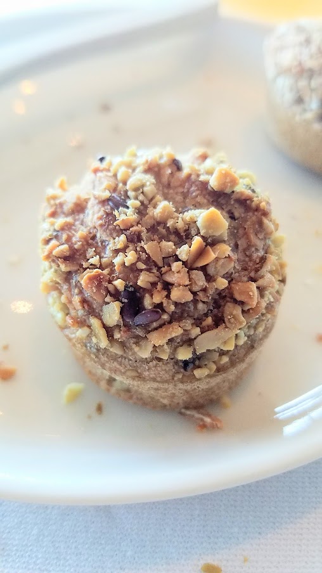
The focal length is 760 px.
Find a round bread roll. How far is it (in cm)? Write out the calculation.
Location: (163, 274)
Edge pixels: (128, 150), (199, 405)
Size in pixels = sqrt((199 - 128)^2 + (405 - 150)^2) = 265 px
True size ≈ 5.4 cm
Distance from the camera = focal length * true size / size in pixels = 760 * 5.4 / 265 = 15.5 cm
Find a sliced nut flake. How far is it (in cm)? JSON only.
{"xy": [212, 339], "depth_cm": 14.9}
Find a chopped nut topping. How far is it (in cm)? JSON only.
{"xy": [164, 334], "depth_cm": 14.7}
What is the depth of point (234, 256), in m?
0.154
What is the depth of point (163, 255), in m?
0.150
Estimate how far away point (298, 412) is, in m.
0.161
